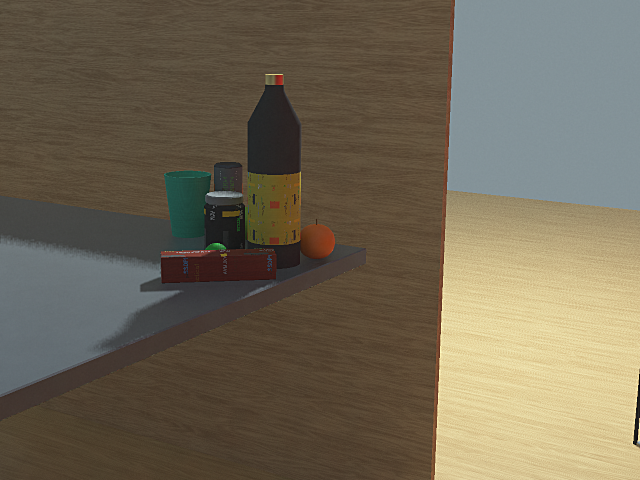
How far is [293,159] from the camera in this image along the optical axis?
5.190 ft

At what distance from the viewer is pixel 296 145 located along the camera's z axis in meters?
1.583

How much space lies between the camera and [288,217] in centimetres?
159.6

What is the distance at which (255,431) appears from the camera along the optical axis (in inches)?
93.46

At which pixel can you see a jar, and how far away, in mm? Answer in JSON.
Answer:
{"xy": [224, 219], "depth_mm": 1652}

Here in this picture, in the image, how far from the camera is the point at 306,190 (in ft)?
7.136

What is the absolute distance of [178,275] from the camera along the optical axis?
1.513m

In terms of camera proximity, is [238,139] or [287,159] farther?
[238,139]

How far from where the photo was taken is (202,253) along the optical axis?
153.2cm

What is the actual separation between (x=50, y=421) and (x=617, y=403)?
1.591 m

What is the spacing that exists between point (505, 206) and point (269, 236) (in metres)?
4.391

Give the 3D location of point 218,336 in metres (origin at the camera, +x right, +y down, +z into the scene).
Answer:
(-0.245, 0.233, 2.379)

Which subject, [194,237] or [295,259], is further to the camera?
[194,237]

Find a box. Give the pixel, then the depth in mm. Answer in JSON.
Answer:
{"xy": [218, 265], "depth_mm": 1521}

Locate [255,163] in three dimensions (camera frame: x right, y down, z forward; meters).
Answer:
(-0.103, -0.123, 1.580)

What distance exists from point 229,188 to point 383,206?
0.403 metres

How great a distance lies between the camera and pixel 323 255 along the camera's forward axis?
1.661 m

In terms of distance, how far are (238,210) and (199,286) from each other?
0.208 m
